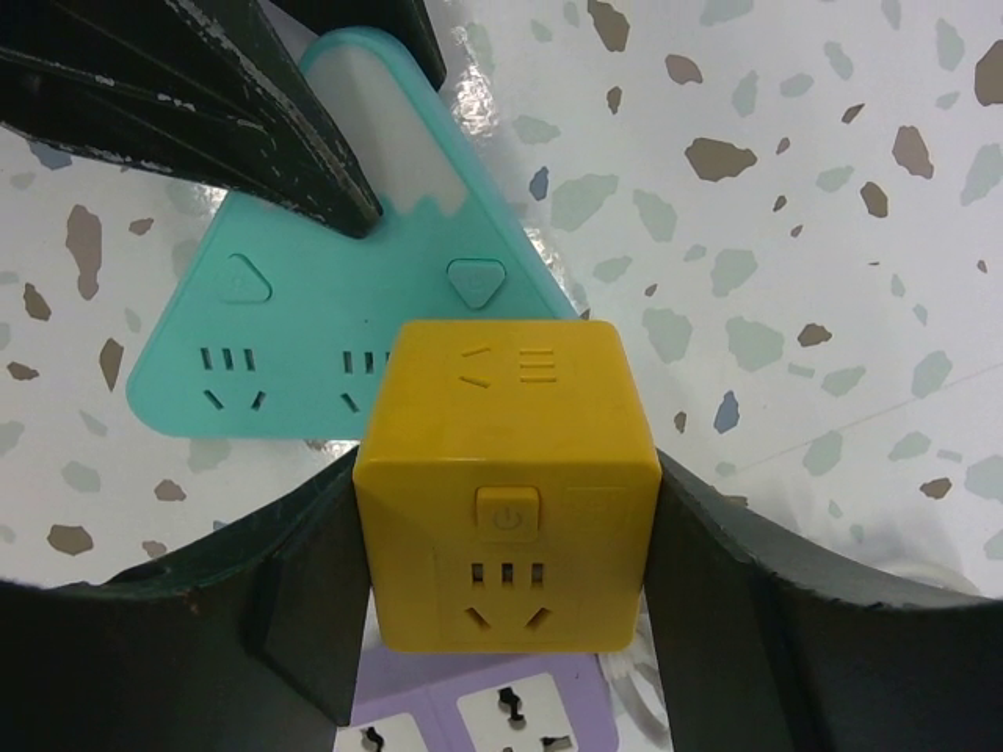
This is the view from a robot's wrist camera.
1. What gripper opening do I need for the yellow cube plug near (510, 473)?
~0.057 m
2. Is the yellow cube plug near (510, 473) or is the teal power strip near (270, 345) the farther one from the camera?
the teal power strip
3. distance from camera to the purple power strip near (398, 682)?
~0.209 m
